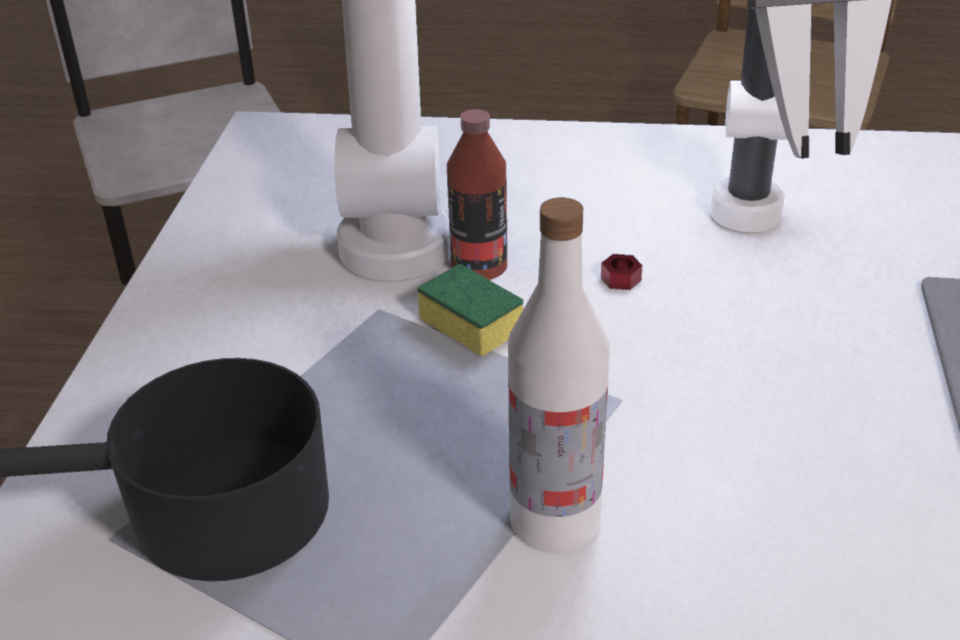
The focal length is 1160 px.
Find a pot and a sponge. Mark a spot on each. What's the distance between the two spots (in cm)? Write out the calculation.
Pot: pixel (206, 454), depth: about 103.5 cm
Sponge: pixel (469, 308), depth: about 114.2 cm
Offset in the image plane: about 26.9 cm
Depth offset = 114.2 - 103.5 = 10.7 cm
Straight-line distance = sqrt(offset in the image plane^2 + depth offset^2) = sqrt(26.9^2 + 10.7^2) = 28.9 cm
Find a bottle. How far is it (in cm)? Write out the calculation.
Location: (557, 394)
Opposite edges: (508, 374), (608, 374)
Size in pixels = 608 - 508 = 100 px
Physical size: about 7.4 cm
Distance from the camera = focal length * physical size / size in pixels = 1160 * 7.4 / 100 = 85.8 cm
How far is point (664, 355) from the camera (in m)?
1.142
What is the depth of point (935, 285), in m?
1.206
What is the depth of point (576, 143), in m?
1.501
